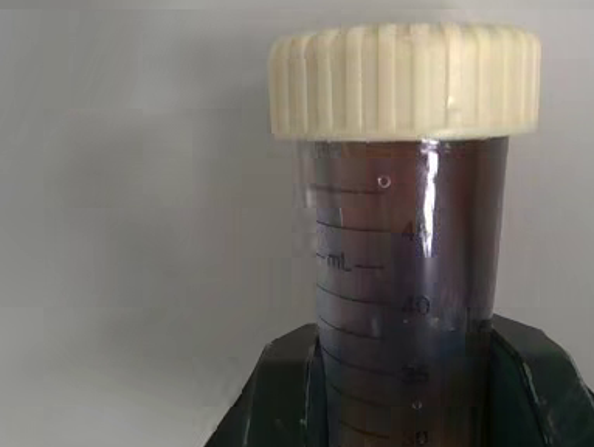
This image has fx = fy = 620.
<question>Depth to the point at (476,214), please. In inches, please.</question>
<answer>I'd estimate 2.8 in.</answer>
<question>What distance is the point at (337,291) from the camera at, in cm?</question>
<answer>Roughly 7.7 cm.</answer>
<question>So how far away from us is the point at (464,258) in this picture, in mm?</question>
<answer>Roughly 72 mm from the viewpoint.</answer>
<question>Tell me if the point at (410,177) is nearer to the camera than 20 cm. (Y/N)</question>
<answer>Y</answer>
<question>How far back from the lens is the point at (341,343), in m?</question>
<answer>Around 0.078 m.</answer>
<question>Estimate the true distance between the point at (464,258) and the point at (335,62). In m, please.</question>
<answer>Close to 0.027 m.</answer>
